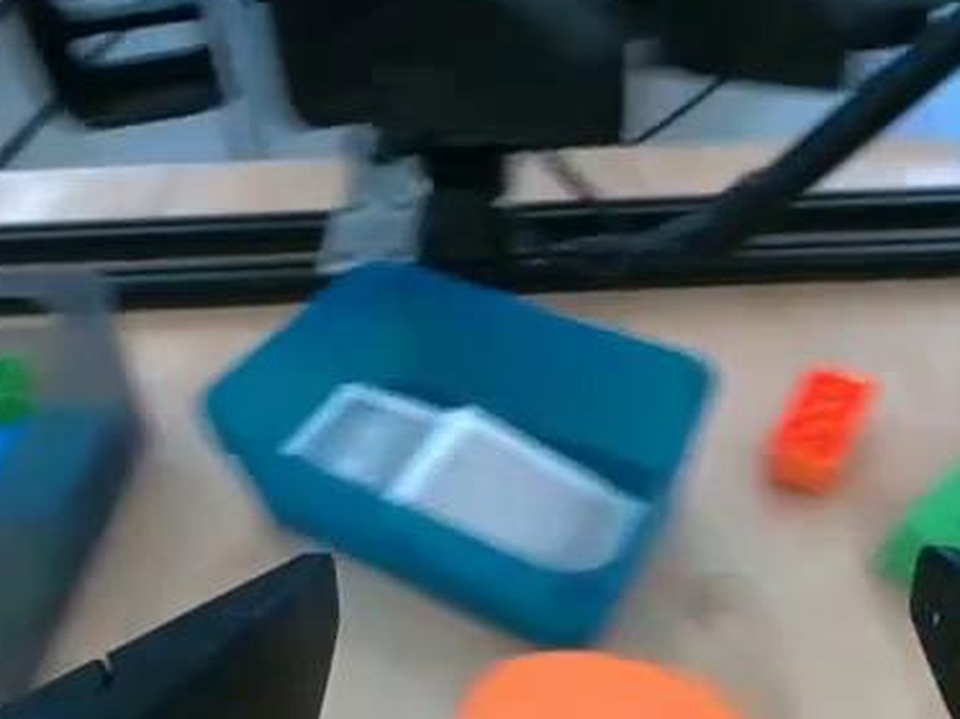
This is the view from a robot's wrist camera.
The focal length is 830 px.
**Question:** Is the orange dotted foam die at (825,419) closer to the image's right edge than to its left edge?
**Answer:** yes

**Question:** Suppose the picture is rotated 270 degrees clockwise. Is the orange dotted foam die at (825,419) then in the top or bottom half?
**Answer:** top

